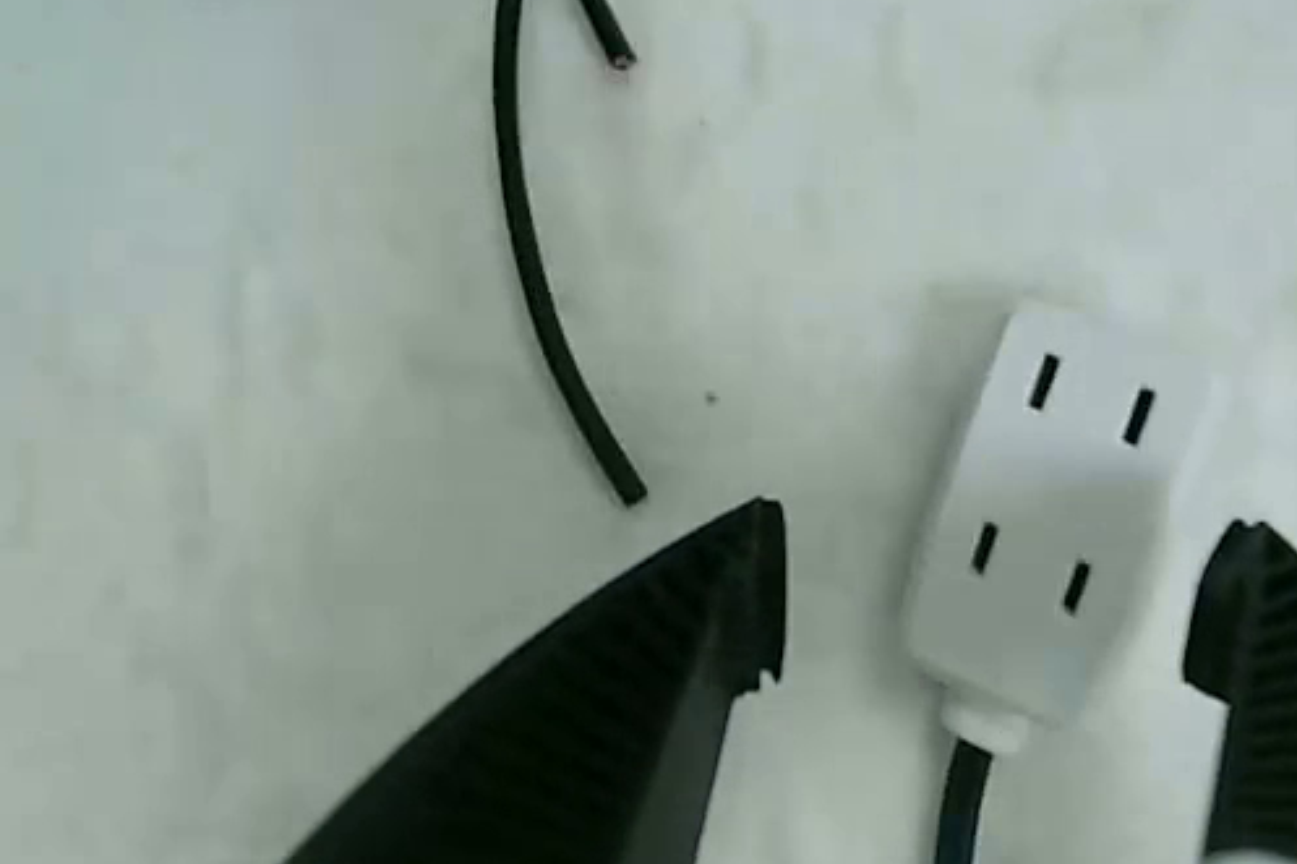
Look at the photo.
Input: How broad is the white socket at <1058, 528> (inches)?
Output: 1.0
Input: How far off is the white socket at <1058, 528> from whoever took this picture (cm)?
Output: 14.4
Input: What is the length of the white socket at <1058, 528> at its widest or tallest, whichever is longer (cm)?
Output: 5.8
